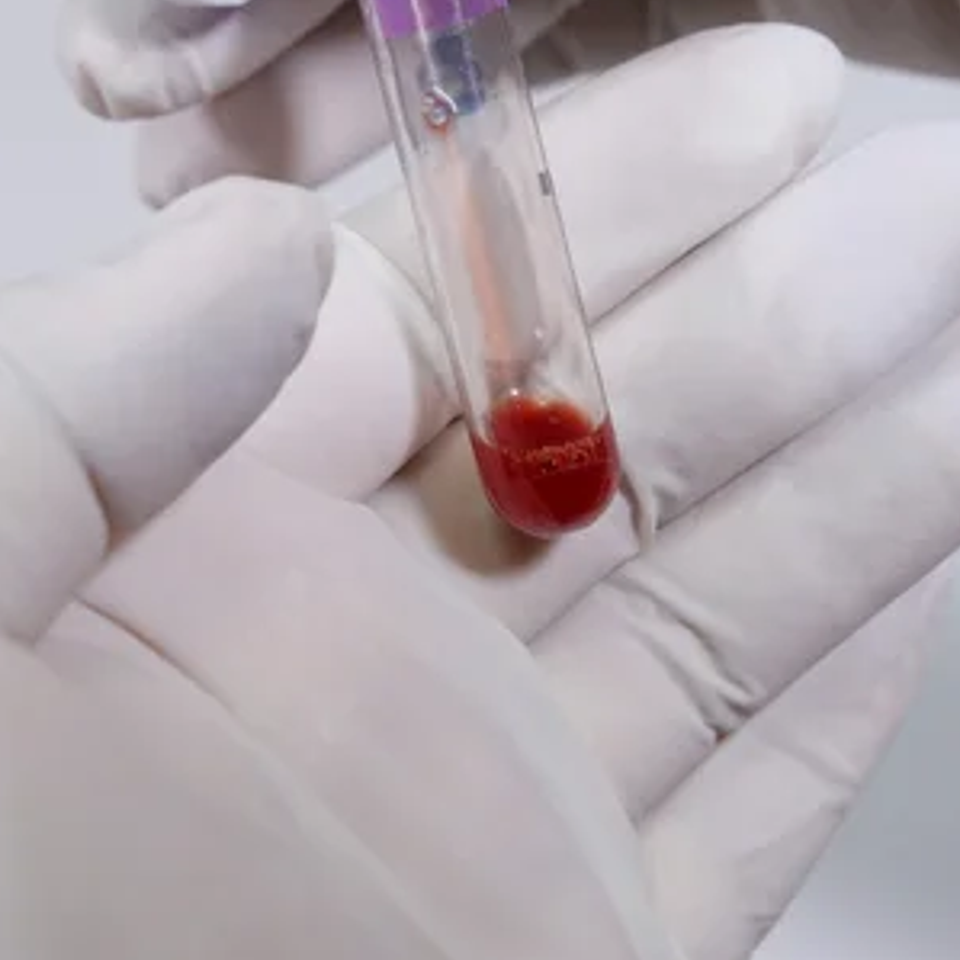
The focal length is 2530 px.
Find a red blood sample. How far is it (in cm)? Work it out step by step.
Position in the image: (547, 463)
Edges: (489, 418), (605, 508)
Span in the image = √((605 − 489)² + (508 − 418)²) = 147 px
True span ≈ 1.2 cm
Depth = focal length × true span ÷ span in the image = 2530 × 1.2 ÷ 147 = 20.7 cm
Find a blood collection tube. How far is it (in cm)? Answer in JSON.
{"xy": [460, 130], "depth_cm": 22.3}
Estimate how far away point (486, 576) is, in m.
0.23
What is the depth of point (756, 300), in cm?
23.3
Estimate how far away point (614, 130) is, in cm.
23.6
